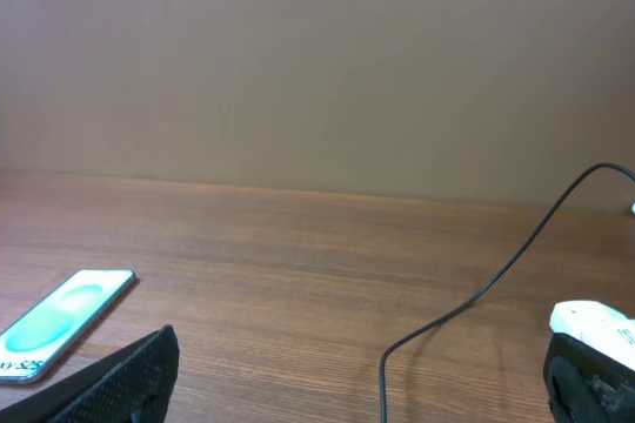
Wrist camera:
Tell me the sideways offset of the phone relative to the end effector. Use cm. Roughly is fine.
In the left-right direction, the phone is displaced from the claw by 28 centimeters to the left.
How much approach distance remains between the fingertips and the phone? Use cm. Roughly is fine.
The remaining forward travel before the fingers are even with the phone is 17 centimeters.
